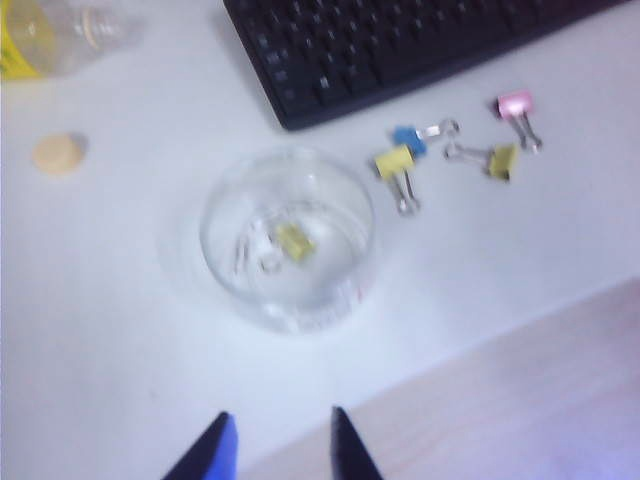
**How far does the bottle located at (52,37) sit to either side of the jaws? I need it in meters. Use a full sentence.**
The horizontal offset in the image from the tool tip to the bottle located at (52,37) is 0.220 m left.

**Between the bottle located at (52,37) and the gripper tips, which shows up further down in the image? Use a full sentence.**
In the image, the gripper tips appear further down.

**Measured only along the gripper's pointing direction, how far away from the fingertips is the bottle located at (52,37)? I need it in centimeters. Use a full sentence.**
In the pointing direction, the distance still to close between the jaws and the bottle located at (52,37) is 33.9 cm.

